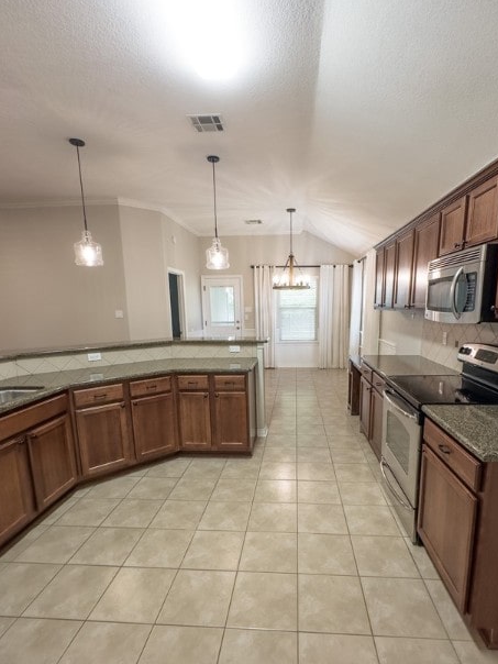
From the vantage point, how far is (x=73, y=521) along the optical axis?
2.24 m

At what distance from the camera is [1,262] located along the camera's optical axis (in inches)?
190

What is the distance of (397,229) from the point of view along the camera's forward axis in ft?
11.6

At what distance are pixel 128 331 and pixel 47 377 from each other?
1.89 m

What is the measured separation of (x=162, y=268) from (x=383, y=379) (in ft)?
11.6

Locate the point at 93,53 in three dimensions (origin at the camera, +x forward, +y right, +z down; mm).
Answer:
(1769, -737, -1329)

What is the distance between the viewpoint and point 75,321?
4781mm

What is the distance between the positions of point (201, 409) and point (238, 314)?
13.3 feet

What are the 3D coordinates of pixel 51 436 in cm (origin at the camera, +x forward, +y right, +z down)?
(239, -144, 80)

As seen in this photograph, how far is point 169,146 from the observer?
2880mm

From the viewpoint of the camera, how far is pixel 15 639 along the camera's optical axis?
1413 mm

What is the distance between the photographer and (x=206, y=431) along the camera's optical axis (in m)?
3.08

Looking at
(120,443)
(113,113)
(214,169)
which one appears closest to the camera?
(113,113)

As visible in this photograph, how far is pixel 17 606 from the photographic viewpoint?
159 centimetres

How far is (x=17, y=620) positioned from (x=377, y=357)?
3.43 meters

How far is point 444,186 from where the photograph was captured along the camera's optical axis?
2.36 metres

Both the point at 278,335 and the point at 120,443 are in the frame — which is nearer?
the point at 120,443

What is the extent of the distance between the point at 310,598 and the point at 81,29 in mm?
2907

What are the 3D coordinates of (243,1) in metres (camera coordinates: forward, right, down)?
(1.43, -0.01, -1.30)

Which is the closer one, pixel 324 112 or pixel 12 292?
pixel 324 112

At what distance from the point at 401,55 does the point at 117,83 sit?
151 cm

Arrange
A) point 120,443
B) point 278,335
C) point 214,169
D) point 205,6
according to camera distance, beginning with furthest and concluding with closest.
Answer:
point 278,335 > point 214,169 > point 120,443 > point 205,6
